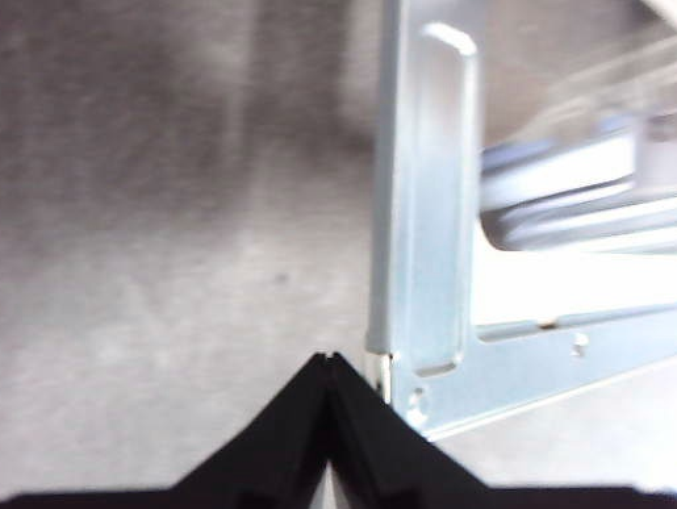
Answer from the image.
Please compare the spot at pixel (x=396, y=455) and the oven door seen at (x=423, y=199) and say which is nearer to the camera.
the spot at pixel (x=396, y=455)
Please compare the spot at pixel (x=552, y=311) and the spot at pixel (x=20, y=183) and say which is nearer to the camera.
the spot at pixel (x=20, y=183)
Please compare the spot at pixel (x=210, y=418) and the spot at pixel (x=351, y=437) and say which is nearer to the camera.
the spot at pixel (x=351, y=437)
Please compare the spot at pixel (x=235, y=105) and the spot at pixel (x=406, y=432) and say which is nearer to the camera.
the spot at pixel (x=406, y=432)
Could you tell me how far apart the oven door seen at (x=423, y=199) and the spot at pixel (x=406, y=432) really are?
6.0 cm
